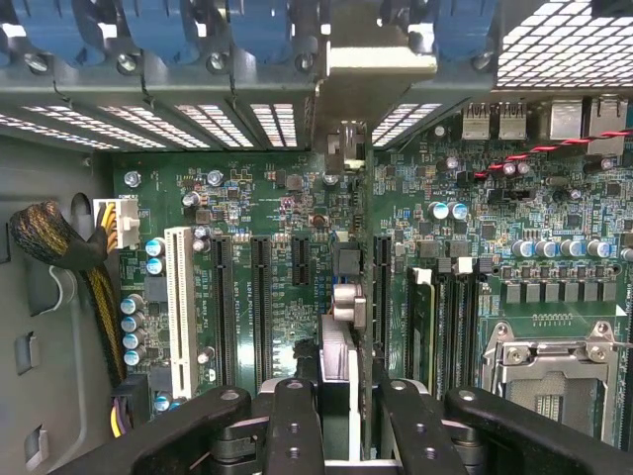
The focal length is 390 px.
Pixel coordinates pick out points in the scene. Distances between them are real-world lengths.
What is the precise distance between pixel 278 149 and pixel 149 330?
115 mm

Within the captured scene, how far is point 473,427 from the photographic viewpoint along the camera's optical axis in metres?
0.096

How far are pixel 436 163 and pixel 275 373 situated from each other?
0.453ft

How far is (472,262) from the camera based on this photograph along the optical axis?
19.9 cm

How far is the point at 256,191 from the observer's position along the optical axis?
19.9cm

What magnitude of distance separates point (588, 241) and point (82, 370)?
0.263 metres

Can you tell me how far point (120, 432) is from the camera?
176 mm

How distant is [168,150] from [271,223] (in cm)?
6.2

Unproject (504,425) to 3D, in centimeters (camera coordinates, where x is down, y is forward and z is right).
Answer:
(4.3, 9.0, 4.4)

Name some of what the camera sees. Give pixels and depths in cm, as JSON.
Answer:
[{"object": "gpu", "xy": [367, 297], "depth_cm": 12.0}, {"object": "processor socket", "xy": [554, 356], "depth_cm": 20.7}, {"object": "green motherboard", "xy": [297, 198], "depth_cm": 20.0}]

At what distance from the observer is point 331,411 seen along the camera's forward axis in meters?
0.114

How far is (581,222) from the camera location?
204 millimetres

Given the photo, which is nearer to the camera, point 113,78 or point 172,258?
point 113,78

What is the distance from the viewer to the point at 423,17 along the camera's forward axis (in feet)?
0.267

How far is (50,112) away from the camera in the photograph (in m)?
0.109

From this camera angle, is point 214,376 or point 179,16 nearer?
point 179,16

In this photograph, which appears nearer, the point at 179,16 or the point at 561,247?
the point at 179,16

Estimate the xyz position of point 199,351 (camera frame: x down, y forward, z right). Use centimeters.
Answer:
(5.8, 20.4, -6.1)
